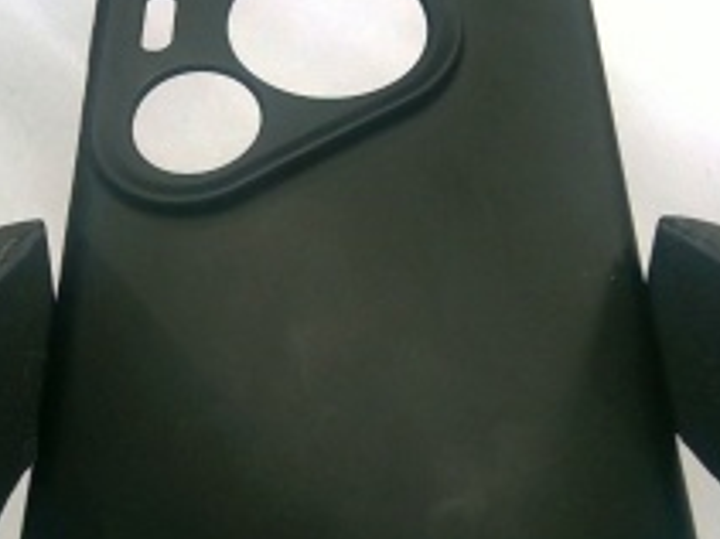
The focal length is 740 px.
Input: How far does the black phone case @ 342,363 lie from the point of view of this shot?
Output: 8.8cm.
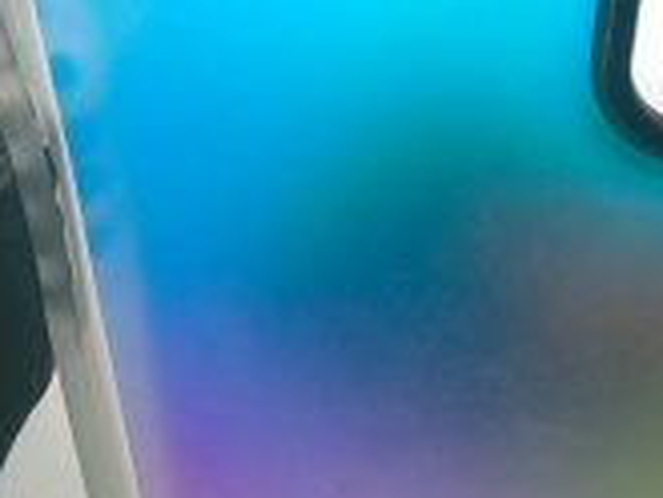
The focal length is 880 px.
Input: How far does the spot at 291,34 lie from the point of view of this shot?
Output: 6.9cm.
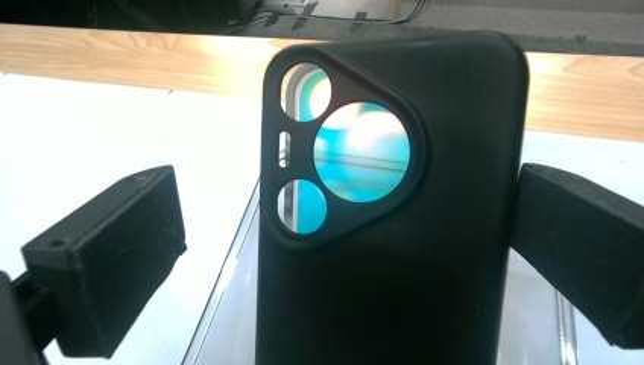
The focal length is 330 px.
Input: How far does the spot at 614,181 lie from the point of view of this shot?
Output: 17.8cm.
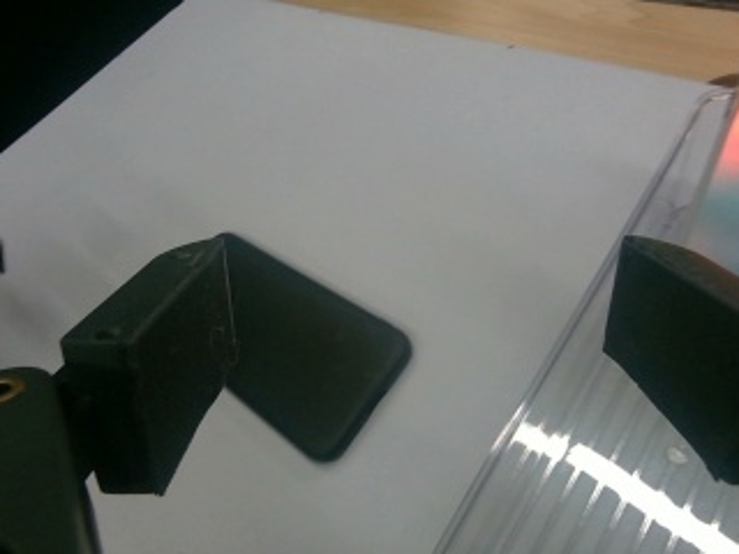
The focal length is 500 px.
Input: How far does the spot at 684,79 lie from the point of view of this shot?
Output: 30.4cm.
